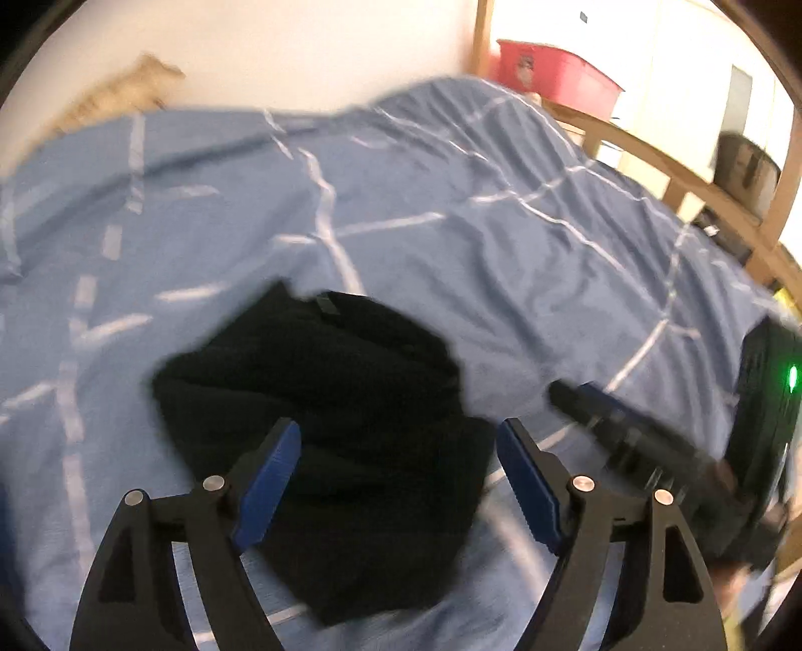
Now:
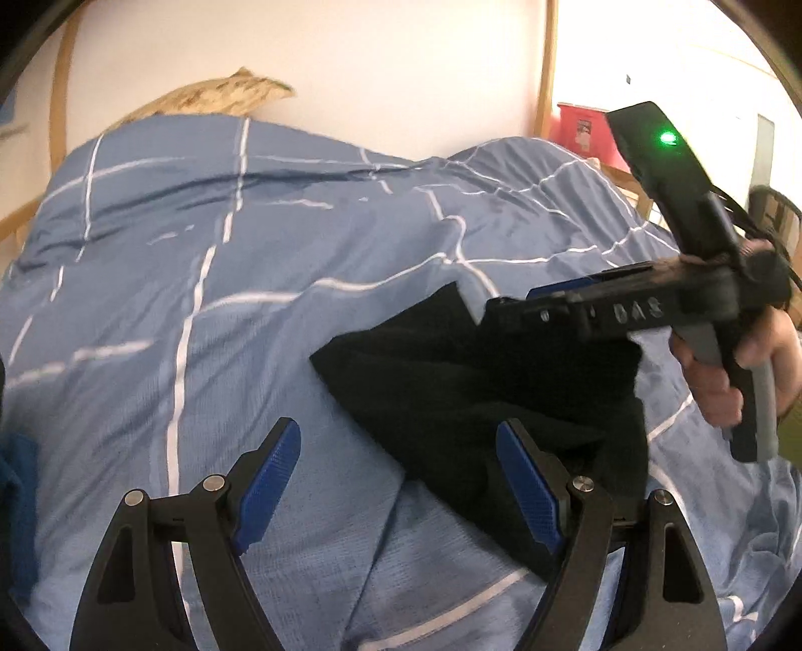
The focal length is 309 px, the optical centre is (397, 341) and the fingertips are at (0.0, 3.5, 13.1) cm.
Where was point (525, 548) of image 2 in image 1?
[308, 586]
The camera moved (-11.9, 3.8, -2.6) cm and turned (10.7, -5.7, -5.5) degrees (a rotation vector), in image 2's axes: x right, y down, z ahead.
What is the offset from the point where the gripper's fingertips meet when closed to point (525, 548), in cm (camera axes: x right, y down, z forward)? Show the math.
Match in image 1: (308, 586)
Lens distortion: too large to triangulate
Depth ≈ 12.1 cm
Right of the camera ≈ 6.5 cm
Down from the camera ≈ 10.5 cm
Offset = (right, down, depth) − fingertips = (6.5, 10.5, 12.1) − (0.0, 3.5, 13.1) = (6.5, 7.0, -1.0) cm
Would the fingertips close on that exact spot? no
